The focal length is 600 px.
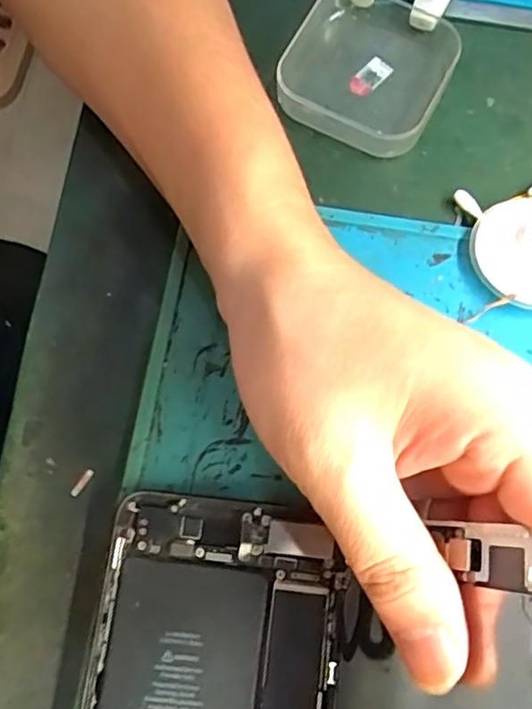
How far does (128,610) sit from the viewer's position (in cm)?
19.2

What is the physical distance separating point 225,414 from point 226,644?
0.075 metres

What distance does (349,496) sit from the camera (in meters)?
0.144

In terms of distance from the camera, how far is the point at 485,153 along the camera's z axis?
24.8 cm

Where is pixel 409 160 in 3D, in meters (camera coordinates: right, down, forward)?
(0.058, -0.078, 0.245)

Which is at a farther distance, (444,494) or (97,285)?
(97,285)

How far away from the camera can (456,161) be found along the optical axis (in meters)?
0.248

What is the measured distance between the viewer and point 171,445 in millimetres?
212

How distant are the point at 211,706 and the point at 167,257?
0.157m

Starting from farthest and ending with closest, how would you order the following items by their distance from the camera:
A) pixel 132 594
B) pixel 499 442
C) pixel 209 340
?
pixel 209 340 → pixel 132 594 → pixel 499 442

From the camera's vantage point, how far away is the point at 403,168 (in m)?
0.245

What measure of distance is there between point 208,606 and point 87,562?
1.79 inches

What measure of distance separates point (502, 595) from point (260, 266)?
0.339 feet

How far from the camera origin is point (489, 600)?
0.465 ft

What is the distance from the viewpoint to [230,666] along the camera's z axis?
0.611 feet

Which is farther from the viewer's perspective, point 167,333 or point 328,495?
point 167,333

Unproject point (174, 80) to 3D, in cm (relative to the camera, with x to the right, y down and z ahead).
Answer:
(-2.8, -8.3, 18.9)

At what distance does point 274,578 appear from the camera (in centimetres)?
19.4

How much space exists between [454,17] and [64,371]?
0.705 ft

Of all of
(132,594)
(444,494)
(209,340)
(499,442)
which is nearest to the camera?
(499,442)

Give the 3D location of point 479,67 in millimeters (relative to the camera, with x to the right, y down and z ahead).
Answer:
(91, -121, 258)

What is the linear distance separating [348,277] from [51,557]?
5.41 inches

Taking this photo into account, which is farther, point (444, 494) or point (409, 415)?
point (444, 494)
